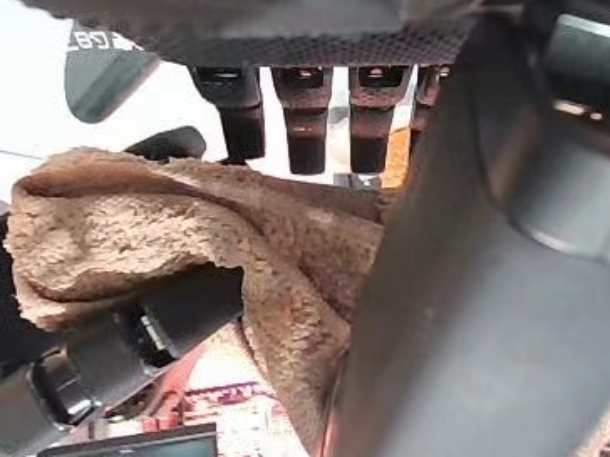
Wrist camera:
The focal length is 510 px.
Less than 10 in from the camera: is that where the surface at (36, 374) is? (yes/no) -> Yes.
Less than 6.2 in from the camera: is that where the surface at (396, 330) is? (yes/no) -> Yes.
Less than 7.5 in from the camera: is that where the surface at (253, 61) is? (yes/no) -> Yes.
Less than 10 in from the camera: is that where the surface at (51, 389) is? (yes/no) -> Yes.
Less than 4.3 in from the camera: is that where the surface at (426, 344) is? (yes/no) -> Yes.
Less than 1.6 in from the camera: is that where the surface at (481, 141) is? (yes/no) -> No.
